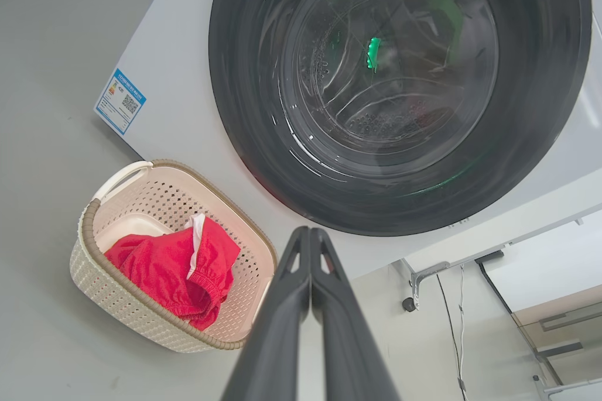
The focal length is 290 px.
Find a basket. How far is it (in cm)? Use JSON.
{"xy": [149, 198], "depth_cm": 45.1}
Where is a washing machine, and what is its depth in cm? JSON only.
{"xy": [391, 110], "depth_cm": 41.2}
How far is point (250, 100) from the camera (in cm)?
40.1
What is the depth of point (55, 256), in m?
0.335
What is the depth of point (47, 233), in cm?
33.4
